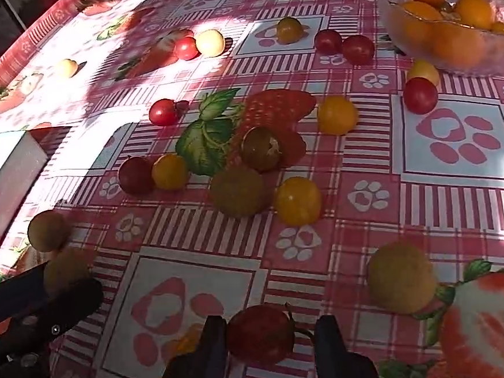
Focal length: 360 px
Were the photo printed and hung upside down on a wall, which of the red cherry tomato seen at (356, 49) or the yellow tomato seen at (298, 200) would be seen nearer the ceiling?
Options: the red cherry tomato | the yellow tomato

the yellow tomato

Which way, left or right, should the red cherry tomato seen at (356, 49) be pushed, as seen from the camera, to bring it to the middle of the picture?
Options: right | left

left

